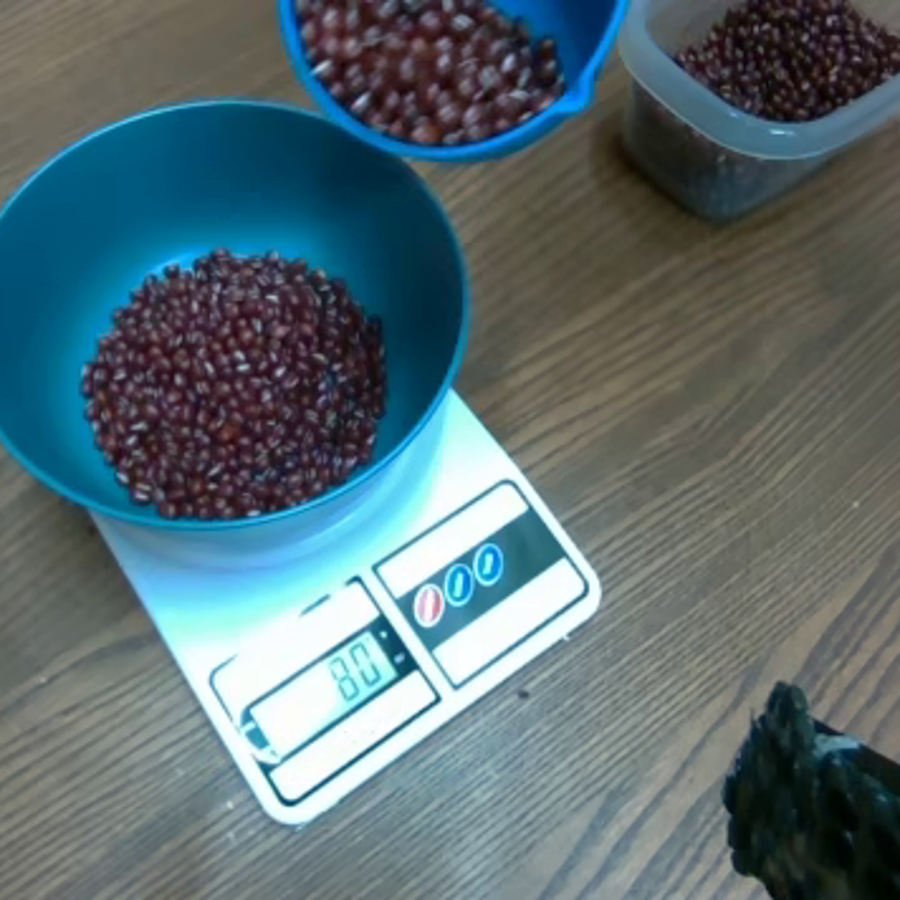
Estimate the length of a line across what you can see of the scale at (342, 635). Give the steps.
Actual span: about 15.2 cm
Edges: (187, 677), (523, 476)
Apparent span = sqrt((523 - 187)^2 + (677 - 476)^2) = 392 px
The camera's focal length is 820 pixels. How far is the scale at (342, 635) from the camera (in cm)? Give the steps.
Distance = focal length * actual span / apparent span = 820 * 15.2 / 392 = 31.8 cm
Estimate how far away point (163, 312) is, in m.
0.327
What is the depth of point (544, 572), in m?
0.321
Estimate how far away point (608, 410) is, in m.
0.369
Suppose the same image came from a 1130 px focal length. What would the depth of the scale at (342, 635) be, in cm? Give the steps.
Distance = focal length * actual span / apparent span = 1130 * 15.2 / 392 = 43.8 cm
